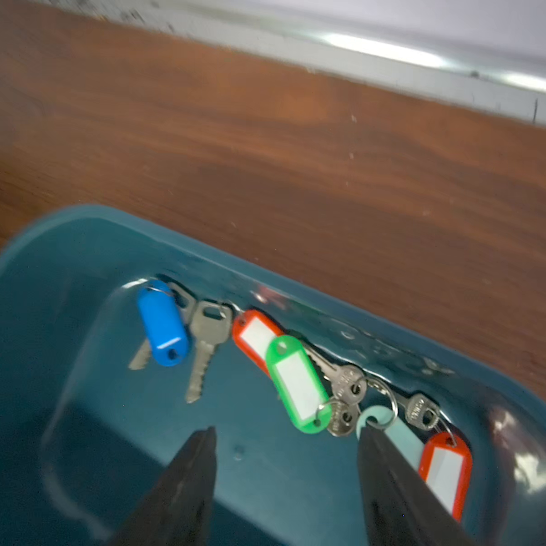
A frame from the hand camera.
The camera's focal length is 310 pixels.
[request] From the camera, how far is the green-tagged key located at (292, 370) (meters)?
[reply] About 0.164 meters.
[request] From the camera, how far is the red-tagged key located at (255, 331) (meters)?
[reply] About 0.174 meters.
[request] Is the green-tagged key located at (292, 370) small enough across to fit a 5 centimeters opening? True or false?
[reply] True.
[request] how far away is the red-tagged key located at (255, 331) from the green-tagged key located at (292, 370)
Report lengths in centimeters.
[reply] About 2.9 centimeters.
